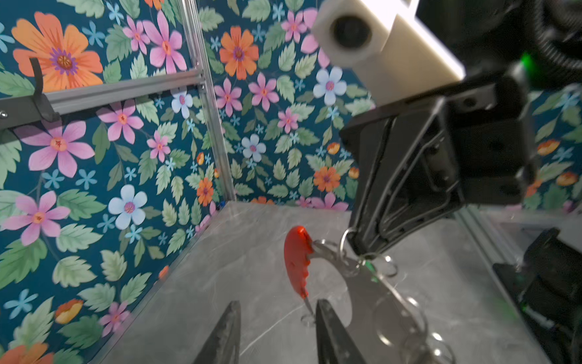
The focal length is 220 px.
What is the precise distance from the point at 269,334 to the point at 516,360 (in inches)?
15.49

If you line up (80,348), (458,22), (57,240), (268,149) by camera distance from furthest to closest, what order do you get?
(268,149) → (80,348) → (57,240) → (458,22)

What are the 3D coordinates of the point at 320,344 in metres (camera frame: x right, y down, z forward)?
(0.011, 0.056, 0.080)

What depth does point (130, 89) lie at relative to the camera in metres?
0.43

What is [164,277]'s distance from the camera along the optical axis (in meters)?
0.52

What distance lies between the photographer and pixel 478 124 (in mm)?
122

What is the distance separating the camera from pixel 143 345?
1.289 feet

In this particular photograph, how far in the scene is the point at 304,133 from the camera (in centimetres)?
68.2

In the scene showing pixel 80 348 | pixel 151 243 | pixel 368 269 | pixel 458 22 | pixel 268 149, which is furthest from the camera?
pixel 268 149

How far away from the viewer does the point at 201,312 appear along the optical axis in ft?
1.45

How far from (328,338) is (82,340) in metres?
0.55

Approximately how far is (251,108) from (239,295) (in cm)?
48.9

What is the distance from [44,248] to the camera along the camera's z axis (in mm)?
329

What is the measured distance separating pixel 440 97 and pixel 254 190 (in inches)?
28.88

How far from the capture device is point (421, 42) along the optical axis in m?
0.11

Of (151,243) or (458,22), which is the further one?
(151,243)

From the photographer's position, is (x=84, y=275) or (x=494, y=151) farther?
(x=84, y=275)

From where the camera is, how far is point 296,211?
72.2 cm

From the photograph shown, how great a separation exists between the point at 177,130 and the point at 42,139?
279mm

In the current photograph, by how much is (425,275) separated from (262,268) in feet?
1.20

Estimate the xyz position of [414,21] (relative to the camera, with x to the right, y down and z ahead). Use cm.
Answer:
(6.0, -7.3, 11.1)

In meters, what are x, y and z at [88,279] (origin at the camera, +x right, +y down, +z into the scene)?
(-0.376, 0.169, 0.390)

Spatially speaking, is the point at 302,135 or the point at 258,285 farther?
the point at 302,135
